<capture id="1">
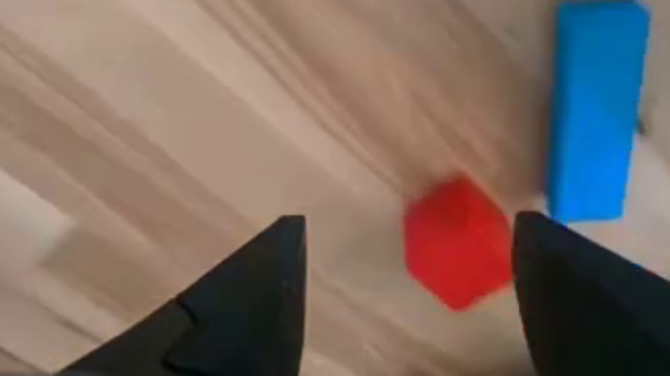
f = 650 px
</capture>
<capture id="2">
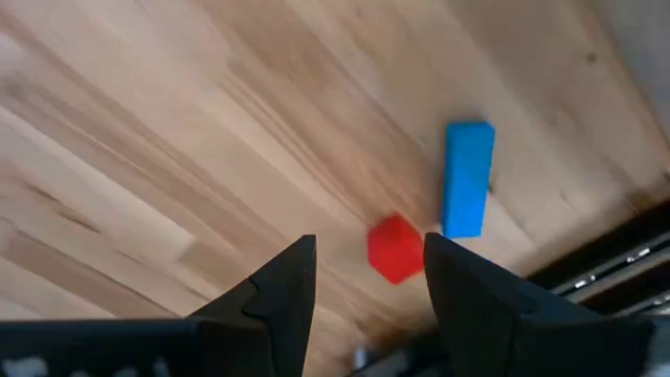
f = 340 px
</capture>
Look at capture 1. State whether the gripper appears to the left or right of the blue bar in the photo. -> Left
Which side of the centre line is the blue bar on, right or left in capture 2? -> Right
